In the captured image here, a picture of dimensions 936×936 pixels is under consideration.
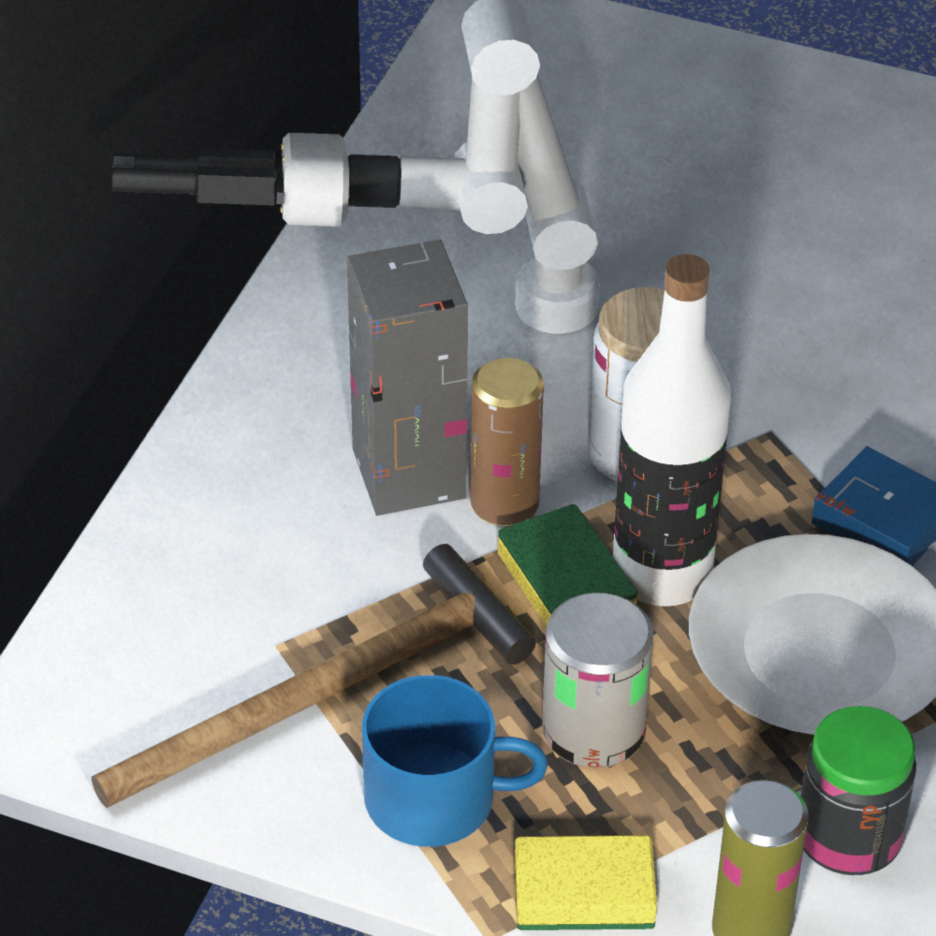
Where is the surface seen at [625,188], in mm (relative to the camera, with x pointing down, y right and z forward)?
(-242, 136, 2447)

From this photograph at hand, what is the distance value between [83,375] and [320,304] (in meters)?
0.208

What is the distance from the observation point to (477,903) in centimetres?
191.6

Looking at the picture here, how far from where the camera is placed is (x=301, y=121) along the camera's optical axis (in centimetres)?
270.3

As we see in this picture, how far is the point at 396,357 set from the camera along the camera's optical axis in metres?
2.057

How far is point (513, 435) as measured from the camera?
2091mm

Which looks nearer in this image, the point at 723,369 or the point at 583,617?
the point at 583,617

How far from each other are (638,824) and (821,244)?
2.102 ft

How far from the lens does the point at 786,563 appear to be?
83.40 inches

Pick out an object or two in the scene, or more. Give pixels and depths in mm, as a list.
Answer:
- box (880,505): 2141 mm

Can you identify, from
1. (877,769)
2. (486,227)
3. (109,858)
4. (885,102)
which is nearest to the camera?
(877,769)

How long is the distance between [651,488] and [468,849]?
0.290 meters

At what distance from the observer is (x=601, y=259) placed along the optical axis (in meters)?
2.382

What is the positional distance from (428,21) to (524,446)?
2.137ft

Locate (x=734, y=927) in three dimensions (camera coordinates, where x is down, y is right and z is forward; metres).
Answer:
(0.302, 0.175, 1.863)

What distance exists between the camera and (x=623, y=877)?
1900 mm

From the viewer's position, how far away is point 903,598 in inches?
82.49

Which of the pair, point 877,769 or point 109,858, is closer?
point 877,769
